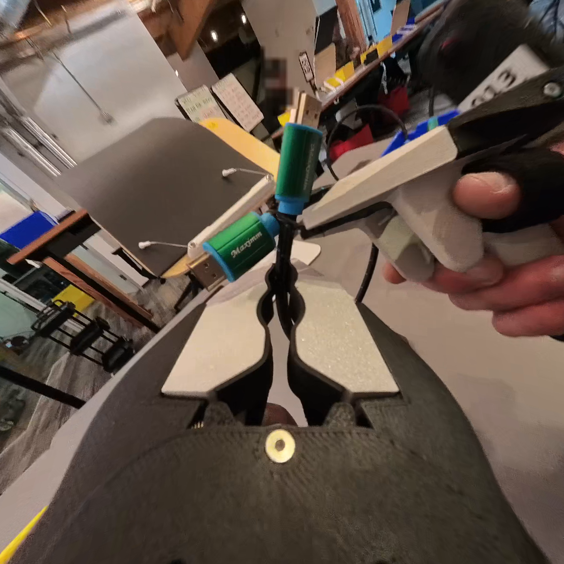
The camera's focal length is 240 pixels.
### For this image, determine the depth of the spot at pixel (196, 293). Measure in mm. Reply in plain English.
The spot at pixel (196, 293) lies at roughly 2157 mm from the camera.

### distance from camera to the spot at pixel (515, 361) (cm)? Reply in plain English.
Looking through the camera, the spot at pixel (515, 361) is about 21.2 cm away.

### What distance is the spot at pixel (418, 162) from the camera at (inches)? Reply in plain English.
Relative to the camera, the spot at pixel (418, 162) sits at a depth of 3.7 in.

